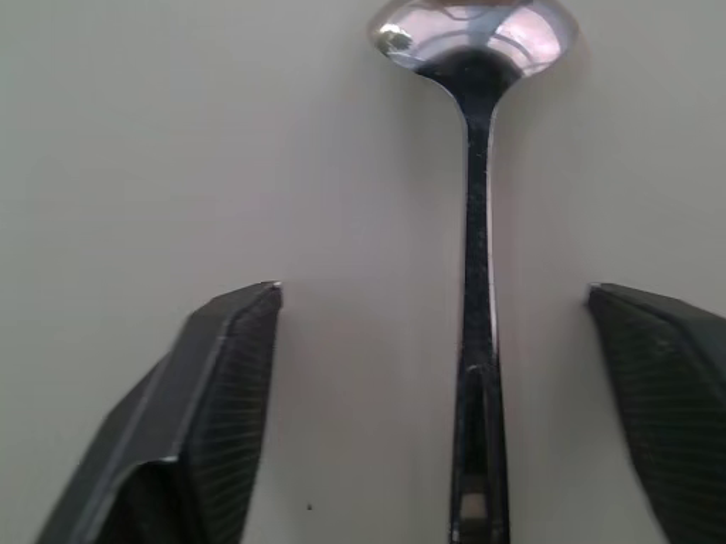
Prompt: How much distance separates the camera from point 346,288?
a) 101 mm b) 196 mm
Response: a

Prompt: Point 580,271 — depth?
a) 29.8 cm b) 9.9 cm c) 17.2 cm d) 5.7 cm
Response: b

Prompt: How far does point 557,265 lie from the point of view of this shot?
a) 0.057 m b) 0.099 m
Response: b

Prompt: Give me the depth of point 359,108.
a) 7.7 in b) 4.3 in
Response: b

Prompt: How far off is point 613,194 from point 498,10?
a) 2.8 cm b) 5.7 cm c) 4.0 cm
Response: c

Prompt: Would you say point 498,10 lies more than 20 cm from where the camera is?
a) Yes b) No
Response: b

